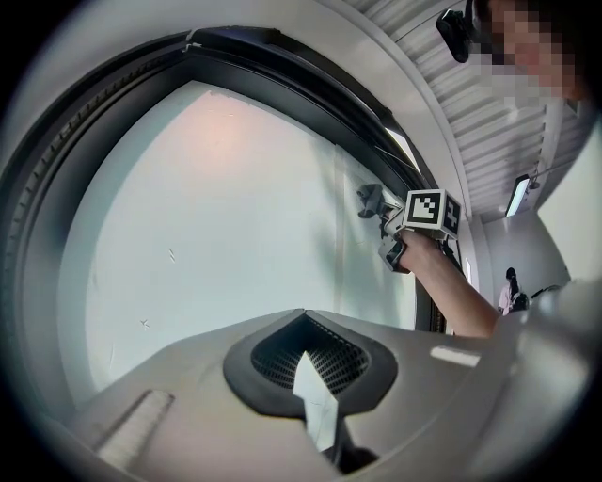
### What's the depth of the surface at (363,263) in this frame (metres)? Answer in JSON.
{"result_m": 0.281}

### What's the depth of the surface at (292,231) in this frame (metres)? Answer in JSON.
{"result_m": 0.211}

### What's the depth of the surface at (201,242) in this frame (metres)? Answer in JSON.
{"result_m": 0.146}

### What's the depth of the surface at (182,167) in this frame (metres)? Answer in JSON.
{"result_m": 0.144}

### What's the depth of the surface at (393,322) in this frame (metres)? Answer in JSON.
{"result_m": 0.305}

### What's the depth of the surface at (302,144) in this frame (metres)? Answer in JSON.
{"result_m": 0.267}

